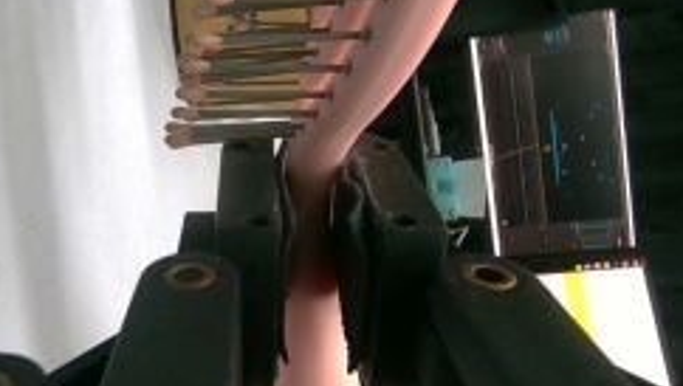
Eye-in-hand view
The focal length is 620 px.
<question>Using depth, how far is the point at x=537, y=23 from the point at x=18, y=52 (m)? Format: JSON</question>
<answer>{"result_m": 1.66}</answer>
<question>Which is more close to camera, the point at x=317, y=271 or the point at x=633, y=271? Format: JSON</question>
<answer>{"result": "point at x=317, y=271"}</answer>
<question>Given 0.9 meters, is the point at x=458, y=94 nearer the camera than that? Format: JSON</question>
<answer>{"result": false}</answer>
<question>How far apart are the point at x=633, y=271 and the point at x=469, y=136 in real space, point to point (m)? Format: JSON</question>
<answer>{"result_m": 0.52}</answer>
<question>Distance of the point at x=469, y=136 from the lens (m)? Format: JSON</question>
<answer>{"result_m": 1.69}</answer>
